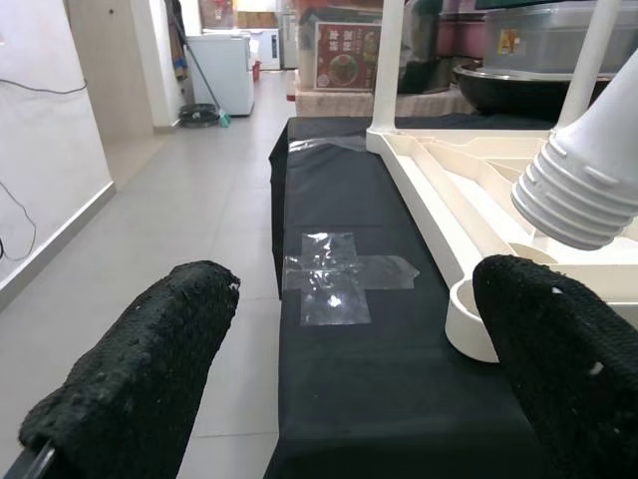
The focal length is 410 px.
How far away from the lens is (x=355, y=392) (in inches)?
10.52

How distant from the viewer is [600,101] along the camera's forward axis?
0.180 meters

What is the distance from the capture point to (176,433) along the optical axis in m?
0.072

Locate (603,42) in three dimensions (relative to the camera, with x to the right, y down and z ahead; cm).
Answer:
(44.7, -31.3, 63.9)

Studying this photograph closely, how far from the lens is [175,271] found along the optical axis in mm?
89

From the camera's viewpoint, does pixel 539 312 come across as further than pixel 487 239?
No

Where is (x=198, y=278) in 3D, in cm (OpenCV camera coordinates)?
(-2.7, 0.9, 8.7)

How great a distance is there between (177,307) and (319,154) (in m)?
0.663

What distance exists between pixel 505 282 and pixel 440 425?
19.0 cm

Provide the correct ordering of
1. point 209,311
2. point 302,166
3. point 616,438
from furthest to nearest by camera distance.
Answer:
point 302,166 → point 209,311 → point 616,438

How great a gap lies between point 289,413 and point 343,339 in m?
0.073

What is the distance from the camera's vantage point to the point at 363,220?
486mm

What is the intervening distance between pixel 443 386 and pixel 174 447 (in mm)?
231

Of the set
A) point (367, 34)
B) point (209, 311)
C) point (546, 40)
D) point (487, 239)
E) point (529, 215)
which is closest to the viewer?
point (209, 311)

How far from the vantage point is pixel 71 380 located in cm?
5.9

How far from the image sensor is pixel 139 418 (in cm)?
6.1

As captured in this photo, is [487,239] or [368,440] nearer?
[368,440]

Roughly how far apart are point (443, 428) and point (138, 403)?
0.742 ft

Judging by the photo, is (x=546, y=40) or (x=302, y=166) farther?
(x=546, y=40)

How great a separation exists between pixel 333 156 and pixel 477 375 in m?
0.501

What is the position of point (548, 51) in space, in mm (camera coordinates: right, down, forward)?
(522, -433, 925)

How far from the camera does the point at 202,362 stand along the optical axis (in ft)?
0.274

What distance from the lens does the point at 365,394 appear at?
0.265 m
